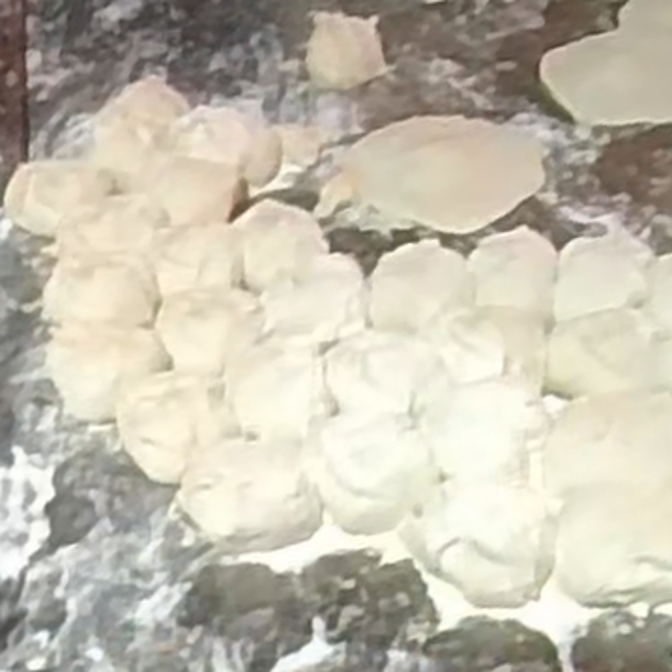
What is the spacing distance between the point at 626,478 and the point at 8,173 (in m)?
0.370

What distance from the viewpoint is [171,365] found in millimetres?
589

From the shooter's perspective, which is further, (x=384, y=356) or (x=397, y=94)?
(x=397, y=94)

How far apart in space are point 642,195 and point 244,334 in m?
0.227

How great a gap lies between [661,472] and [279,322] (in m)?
0.182

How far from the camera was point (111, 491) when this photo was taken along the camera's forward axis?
1.880ft

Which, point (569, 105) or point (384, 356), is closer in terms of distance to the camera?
point (384, 356)

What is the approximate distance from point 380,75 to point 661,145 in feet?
0.571

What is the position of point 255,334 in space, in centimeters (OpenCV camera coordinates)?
(-3.6, -0.1, 60.0)

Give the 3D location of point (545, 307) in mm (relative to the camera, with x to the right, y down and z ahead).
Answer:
(93, -13, 593)

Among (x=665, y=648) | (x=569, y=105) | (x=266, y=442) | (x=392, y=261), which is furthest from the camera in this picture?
(x=569, y=105)

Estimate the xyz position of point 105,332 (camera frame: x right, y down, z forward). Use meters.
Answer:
(-0.103, -0.002, 0.602)

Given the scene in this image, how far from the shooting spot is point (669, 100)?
73.2cm

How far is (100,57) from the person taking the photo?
0.844 metres

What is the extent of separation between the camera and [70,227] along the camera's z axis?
650 millimetres

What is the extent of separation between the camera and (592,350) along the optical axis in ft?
1.870

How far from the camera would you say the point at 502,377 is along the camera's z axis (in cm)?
55.6

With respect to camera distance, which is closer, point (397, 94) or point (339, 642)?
point (339, 642)

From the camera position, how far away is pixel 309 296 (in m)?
0.611

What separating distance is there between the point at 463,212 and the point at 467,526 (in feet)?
0.742

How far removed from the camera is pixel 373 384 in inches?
22.30

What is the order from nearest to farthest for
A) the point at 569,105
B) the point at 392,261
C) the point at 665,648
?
the point at 665,648
the point at 392,261
the point at 569,105

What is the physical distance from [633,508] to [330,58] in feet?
1.236
